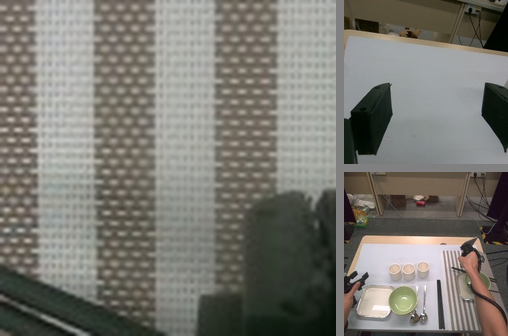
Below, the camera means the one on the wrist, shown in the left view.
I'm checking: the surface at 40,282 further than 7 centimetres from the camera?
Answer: yes
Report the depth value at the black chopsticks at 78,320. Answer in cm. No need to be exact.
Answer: 13 centimetres
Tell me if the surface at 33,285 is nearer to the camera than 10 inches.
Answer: yes
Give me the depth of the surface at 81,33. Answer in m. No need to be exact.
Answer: 0.14 metres
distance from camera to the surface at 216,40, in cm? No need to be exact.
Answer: 14 centimetres
